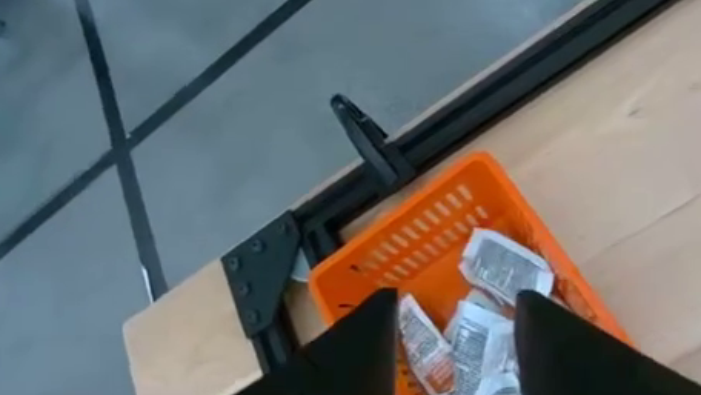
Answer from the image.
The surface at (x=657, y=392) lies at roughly 57 millimetres from the camera.
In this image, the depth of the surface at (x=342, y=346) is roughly 76 millimetres.
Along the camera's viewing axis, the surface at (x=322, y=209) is 316 millimetres out.
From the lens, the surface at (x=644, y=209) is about 240 millimetres away.
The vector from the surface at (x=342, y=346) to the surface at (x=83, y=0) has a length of 2545 millimetres.
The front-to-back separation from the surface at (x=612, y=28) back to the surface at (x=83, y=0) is 1960 millimetres.
